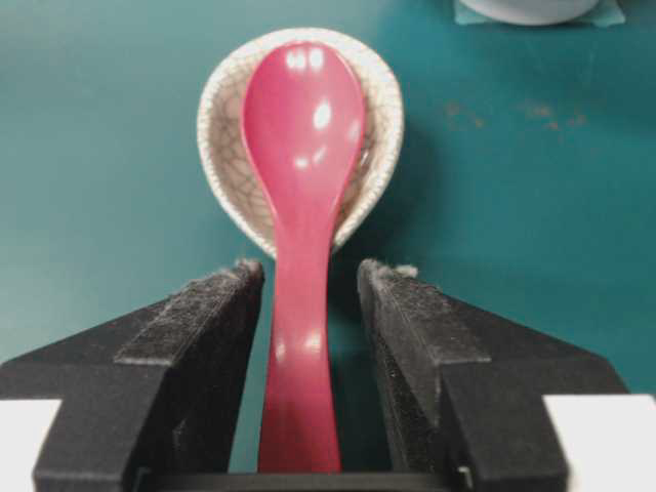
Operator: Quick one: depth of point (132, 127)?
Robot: 9.4 inches
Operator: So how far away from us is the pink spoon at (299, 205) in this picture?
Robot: 7.3 inches
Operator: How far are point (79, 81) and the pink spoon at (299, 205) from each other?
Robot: 4.8 inches
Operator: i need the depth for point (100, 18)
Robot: 10.8 inches
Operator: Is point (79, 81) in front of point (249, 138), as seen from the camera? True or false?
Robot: False
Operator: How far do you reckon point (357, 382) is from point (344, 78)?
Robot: 3.7 inches
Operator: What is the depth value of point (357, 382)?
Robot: 7.3 inches
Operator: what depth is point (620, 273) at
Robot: 8.0 inches
